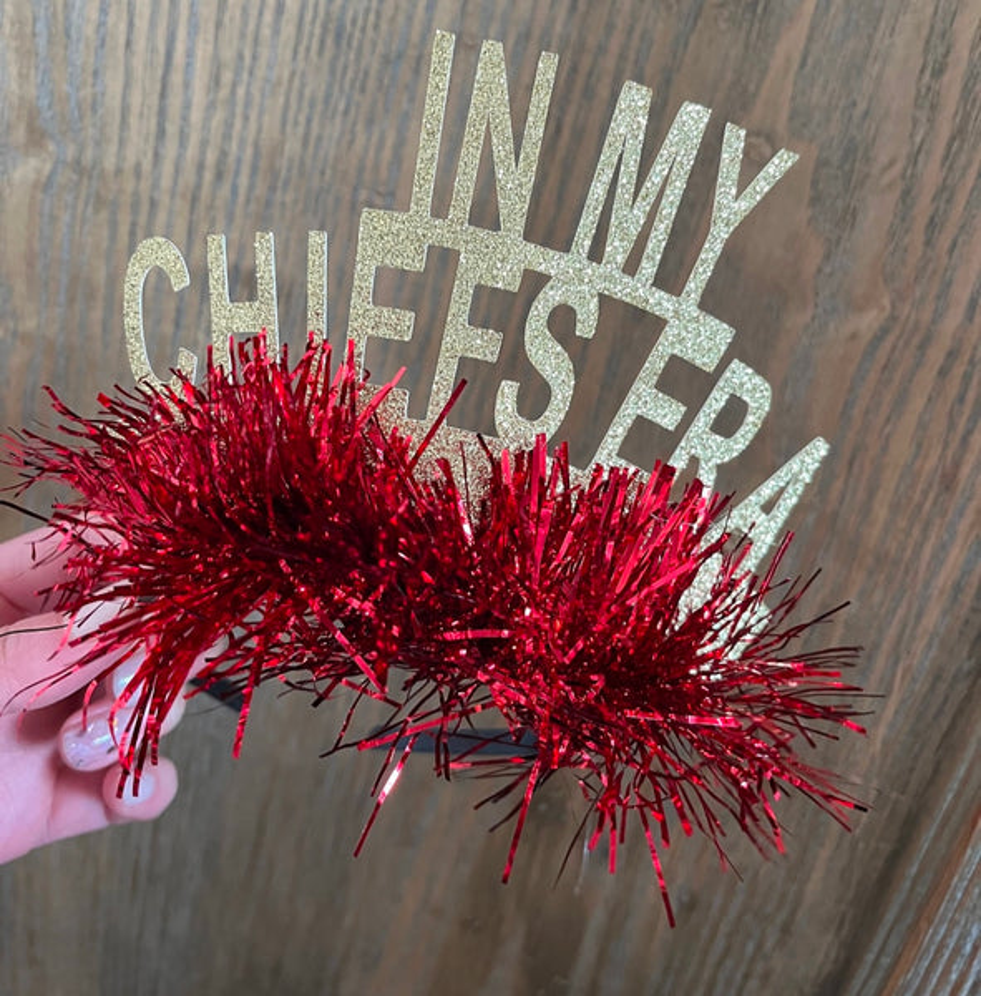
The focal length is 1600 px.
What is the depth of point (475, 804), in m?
0.478
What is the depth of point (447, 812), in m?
0.481
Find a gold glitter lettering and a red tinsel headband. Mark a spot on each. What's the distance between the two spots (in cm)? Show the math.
Gold glitter lettering: pixel (502, 138), depth ≈ 40.9 cm
Red tinsel headband: pixel (440, 600), depth ≈ 33.5 cm
Gap across the image ≈ 11.4 cm
Depth gap = 40.9 - 33.5 = 7.4 cm
Distance = sqrt(gap across the image^2 + depth gap^2) = sqrt(11.4^2 + 7.4^2) = 13.6 cm
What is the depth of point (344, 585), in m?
0.332
